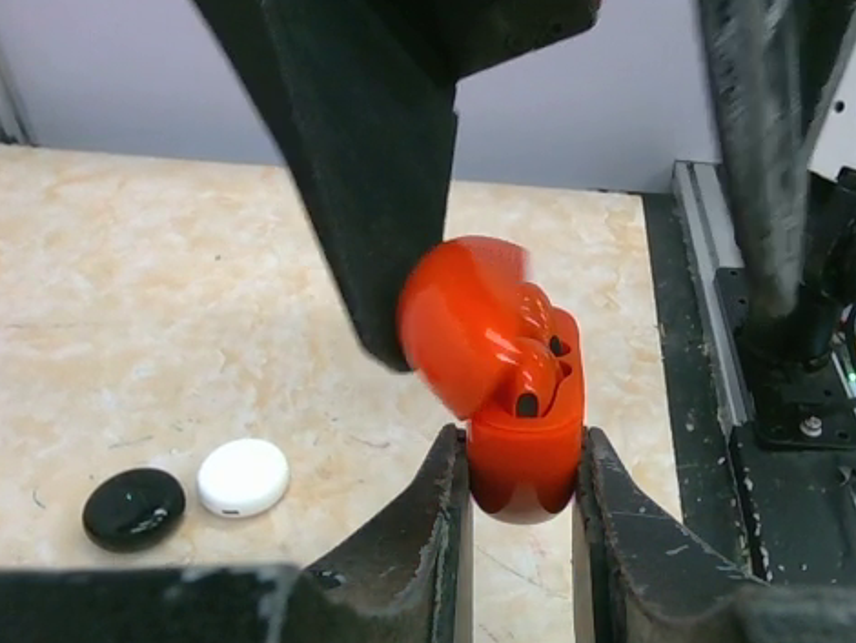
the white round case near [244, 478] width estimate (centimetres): 4.8
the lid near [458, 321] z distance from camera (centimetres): 11.8
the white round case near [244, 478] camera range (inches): 15.3
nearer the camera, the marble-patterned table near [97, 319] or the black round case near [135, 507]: black round case
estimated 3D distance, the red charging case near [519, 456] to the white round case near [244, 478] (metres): 0.319
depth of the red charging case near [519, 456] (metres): 0.112
